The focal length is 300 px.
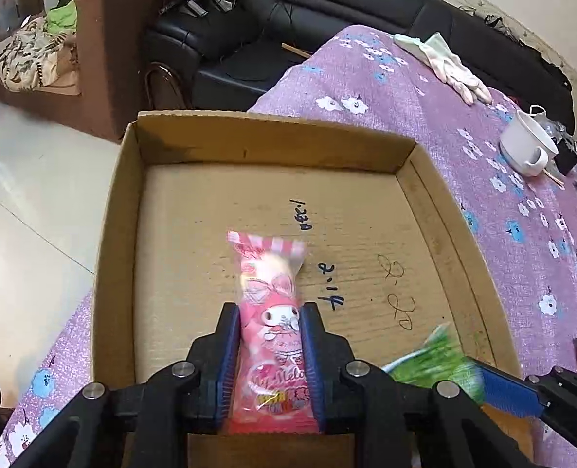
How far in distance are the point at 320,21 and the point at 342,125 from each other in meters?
1.27

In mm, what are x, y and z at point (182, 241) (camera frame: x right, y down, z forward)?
(-58, 4, 157)

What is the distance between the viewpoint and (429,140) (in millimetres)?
280

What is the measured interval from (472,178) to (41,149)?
1.68 m

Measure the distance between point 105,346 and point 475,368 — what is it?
0.17 metres

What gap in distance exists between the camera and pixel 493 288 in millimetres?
154

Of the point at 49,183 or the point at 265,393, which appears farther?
the point at 49,183

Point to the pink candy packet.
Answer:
(269, 295)

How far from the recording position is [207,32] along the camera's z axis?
91.0 centimetres

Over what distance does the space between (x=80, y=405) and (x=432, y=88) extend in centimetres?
51.8

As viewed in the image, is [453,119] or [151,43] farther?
[151,43]

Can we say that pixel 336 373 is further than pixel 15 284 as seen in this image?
No

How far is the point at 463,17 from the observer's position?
0.94 m

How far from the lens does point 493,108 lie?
1.406 feet

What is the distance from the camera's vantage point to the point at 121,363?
106 mm

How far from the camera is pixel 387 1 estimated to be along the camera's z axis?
98.1cm

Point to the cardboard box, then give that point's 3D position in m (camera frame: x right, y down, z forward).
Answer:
[117, 246], at (-0.080, 0.006, 0.124)

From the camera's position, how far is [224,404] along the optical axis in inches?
2.80

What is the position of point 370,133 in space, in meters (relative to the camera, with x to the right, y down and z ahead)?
(0.059, -0.071, 0.199)
